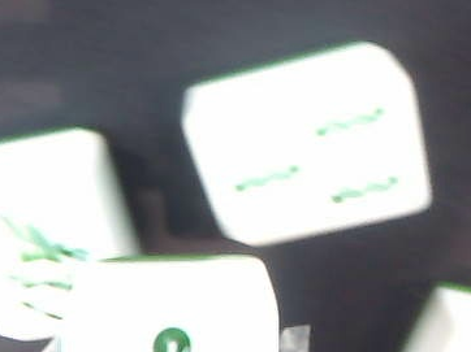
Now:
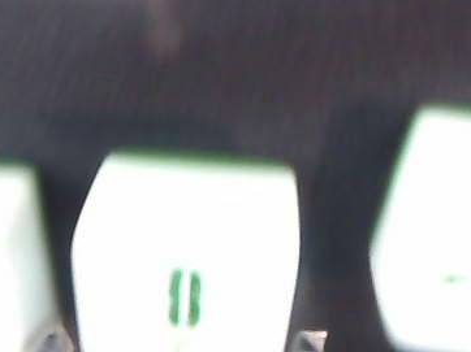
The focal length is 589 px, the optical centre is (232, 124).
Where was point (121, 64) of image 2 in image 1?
[155, 54]
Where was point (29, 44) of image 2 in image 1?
[90, 48]
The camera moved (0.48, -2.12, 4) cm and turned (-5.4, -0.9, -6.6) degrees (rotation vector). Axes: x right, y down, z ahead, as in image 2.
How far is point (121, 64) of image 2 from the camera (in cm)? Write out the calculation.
Same point in image 1: (155, 54)
Lens distortion: small
Corrected for the turn = (155, 54) rotated by (5.4, 0.9, 6.6) degrees = (175, -11)
Parallax in y = -11 − 64 = -75 px
Pixels from centre = -11 − 124 = -135 px
Depth = (focal length × move down − pixels from centre × move ahead) / parallax = (589 × (-2.12) − (-135) × 4) / (-75) = (-1248.68 − (-540)) / (-75) = -708.68 / (-75) = 9.4 cm
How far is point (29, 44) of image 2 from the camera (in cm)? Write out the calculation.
Same point in image 1: (90, 48)
Lens distortion: small
Corrected for the turn = (90, 48) rotated by (5.4, 0.9, 6.6) degrees = (110, -24)
Parallax in x = 110 − 29 = 81 px
Pixels from centre = 110 − 232 = -122 px
Depth = (focal length × move right − pixels from centre × move ahead) / parallax = (589 × 0.48 − (-122) × 4) / 81 = (282.72 − (-488)) / 81 = 770.72 / 81 = 9.5 cm
